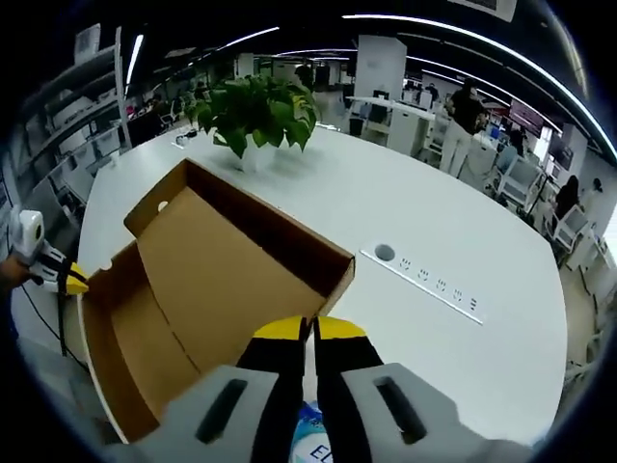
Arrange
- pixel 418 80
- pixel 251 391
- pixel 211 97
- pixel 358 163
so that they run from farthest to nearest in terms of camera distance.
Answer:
pixel 418 80 > pixel 358 163 > pixel 211 97 > pixel 251 391

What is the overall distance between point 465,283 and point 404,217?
0.21m

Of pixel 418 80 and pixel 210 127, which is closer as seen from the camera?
pixel 210 127

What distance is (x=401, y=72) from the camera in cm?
354.1

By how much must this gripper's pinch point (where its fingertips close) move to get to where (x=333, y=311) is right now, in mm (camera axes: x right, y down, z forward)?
(23, 67, 153)

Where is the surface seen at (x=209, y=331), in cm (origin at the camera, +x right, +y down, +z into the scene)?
(-8.9, 9.2, 14.9)

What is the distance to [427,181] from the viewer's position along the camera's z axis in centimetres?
59.9

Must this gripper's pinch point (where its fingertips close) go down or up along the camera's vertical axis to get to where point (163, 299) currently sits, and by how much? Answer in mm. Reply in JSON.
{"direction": "down", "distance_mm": 24}

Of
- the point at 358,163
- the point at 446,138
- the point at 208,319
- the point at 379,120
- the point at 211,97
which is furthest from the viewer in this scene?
the point at 379,120

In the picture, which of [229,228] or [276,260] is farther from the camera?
[229,228]

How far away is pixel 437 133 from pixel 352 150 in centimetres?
226.4

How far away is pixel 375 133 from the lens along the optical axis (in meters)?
3.49

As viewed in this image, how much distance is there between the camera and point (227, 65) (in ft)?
13.71

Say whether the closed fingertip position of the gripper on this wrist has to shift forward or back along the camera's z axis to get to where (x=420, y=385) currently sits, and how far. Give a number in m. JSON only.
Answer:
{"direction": "back", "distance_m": 0.085}

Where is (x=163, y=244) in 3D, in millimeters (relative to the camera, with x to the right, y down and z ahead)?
(-195, 22, 220)

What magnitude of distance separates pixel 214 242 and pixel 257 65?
21.836 ft

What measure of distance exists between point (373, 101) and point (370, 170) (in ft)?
9.30

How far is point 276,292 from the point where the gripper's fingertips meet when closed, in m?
0.06

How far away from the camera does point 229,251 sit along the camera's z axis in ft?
0.64

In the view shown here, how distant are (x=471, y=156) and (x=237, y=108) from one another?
2.66 metres

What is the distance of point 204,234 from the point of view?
0.700ft

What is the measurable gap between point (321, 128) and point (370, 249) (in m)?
0.82

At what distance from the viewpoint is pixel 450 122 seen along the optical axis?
5.643 ft

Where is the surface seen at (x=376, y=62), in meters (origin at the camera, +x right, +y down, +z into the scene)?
(1.638, -4.065, 3.548)

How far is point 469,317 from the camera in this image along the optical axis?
25.3 cm

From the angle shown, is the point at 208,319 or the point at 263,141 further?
the point at 263,141

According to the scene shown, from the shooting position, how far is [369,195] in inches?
20.15
